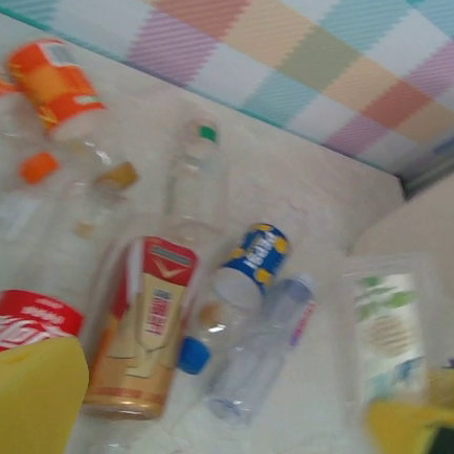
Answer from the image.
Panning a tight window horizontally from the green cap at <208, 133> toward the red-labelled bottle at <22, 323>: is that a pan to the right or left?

left

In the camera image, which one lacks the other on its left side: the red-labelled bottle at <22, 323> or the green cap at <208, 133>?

the red-labelled bottle

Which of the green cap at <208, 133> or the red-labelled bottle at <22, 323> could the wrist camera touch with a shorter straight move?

the red-labelled bottle

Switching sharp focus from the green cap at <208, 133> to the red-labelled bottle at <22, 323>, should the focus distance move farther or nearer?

nearer

